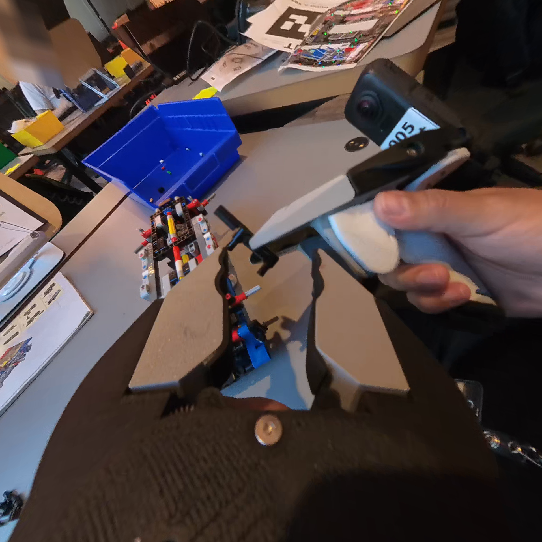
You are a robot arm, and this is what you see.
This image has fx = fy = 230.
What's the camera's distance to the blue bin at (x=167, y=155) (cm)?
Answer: 59.8 cm or so.
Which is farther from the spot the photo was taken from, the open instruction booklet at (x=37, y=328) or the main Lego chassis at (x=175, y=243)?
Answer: The open instruction booklet is further away.
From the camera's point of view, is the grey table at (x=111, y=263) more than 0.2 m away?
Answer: yes
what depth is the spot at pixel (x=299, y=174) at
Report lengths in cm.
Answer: It's about 35.8 cm away.
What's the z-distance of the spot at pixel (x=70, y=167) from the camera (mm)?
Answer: Maybe 1562 mm.
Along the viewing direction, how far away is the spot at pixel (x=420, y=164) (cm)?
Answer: It's about 12.4 cm away.
